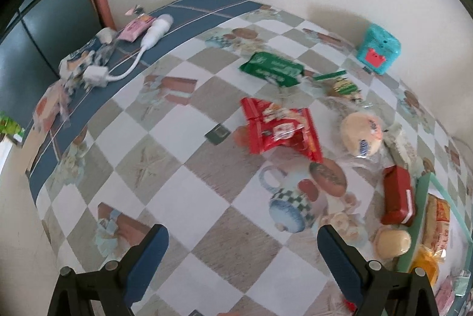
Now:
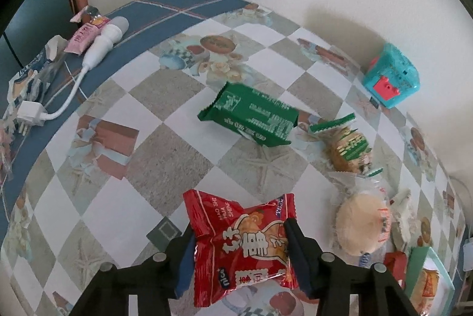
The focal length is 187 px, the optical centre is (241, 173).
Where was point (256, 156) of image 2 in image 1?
[278, 92]
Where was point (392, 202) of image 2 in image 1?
[386, 130]
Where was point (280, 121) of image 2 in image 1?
[292, 68]
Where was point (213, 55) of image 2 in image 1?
[243, 40]
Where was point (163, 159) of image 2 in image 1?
[216, 93]
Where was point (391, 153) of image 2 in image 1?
[383, 102]
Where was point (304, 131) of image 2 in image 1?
[310, 81]
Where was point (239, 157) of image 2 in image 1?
[268, 92]
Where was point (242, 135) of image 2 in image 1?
[268, 81]
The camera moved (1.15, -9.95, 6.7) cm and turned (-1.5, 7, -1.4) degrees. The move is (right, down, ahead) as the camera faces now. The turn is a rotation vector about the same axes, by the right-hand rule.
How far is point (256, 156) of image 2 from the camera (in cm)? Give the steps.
In image 1: (278, 92)
Lens distortion: too large to triangulate
Depth by eye ≈ 16.8 cm
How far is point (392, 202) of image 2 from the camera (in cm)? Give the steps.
In image 1: (386, 130)
Lens distortion: too large to triangulate
Depth by eye ≈ 16.8 cm
